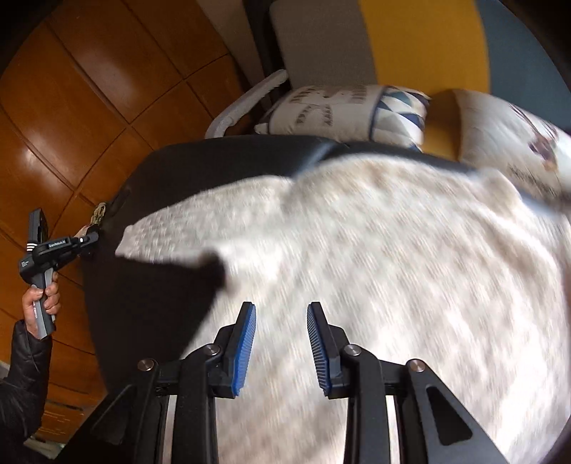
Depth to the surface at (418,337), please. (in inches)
4.7 inches
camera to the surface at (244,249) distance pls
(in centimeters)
21.4 centimeters
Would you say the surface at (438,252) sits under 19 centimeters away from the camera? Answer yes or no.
Yes
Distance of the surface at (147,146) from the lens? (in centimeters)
84.5 centimeters
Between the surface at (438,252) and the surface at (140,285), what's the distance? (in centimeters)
39.3 centimeters
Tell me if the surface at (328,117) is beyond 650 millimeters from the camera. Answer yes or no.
No
